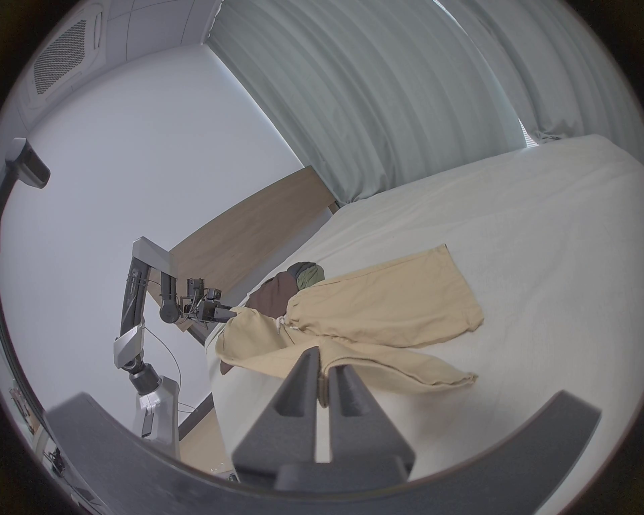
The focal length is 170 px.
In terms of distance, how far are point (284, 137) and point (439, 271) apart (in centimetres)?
158.1

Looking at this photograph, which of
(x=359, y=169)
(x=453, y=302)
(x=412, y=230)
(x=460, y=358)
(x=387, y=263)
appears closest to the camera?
(x=460, y=358)

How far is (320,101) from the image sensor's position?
98.0 centimetres

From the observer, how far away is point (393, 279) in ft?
1.283

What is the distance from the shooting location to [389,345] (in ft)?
0.850

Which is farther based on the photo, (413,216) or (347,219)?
(347,219)

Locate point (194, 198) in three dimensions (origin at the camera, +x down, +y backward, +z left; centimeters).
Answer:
(-37.8, -93.0, 81.0)

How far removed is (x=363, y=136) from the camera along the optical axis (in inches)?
39.96

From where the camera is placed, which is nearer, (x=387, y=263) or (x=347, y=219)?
(x=387, y=263)

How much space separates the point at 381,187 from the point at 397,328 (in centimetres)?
118.1

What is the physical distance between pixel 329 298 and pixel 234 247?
31.23 inches

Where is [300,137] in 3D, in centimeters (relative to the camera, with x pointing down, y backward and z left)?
(-100.4, -126.7, 16.9)

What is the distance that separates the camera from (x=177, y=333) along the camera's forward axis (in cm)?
75.7

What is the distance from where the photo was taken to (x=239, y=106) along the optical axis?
3.673 ft

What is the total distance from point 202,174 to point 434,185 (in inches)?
55.11

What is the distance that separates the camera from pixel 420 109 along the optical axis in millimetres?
710

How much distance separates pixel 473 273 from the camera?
0.857 ft

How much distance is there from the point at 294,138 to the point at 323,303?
1.399 metres

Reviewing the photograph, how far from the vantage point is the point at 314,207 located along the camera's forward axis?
1389 millimetres

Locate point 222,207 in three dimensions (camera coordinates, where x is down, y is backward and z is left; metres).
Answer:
(-0.333, -1.037, 0.650)

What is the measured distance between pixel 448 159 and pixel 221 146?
5.030 ft

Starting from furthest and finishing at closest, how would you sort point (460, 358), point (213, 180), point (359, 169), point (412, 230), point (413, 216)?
point (359, 169) > point (213, 180) > point (413, 216) > point (412, 230) > point (460, 358)

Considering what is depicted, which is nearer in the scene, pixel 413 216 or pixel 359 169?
pixel 413 216
